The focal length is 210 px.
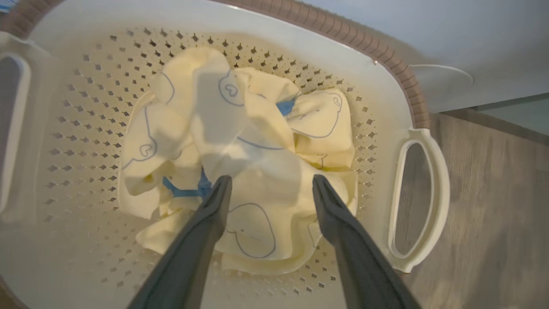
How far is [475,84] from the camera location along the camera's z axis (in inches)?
8.02

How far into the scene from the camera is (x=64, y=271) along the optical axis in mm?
139

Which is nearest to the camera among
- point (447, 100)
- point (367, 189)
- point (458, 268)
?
point (367, 189)

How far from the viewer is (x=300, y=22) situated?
0.508ft

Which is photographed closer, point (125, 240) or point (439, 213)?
point (439, 213)

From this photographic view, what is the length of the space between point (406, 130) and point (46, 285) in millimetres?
267

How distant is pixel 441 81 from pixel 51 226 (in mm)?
378

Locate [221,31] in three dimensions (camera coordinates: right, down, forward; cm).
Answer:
(-4.4, -9.7, 17.1)

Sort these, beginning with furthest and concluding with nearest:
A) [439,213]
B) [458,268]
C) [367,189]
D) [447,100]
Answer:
[458,268]
[447,100]
[367,189]
[439,213]

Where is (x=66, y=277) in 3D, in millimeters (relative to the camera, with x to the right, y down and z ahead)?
(-144, 89, 136)

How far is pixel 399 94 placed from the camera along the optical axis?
154 millimetres

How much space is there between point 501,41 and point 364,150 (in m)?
0.122

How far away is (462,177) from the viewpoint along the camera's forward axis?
0.402 metres

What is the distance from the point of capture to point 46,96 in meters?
0.150

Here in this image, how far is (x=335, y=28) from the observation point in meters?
0.156

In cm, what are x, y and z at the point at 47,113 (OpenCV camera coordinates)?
(-17.7, -2.9, 15.5)

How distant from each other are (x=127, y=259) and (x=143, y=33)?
7.50 inches

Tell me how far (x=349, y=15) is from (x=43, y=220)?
27.8cm

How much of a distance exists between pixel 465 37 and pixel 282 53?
13.6cm

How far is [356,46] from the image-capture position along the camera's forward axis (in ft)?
0.514

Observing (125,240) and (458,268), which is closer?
(125,240)

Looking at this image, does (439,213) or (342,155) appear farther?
(342,155)

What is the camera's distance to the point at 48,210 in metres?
0.158
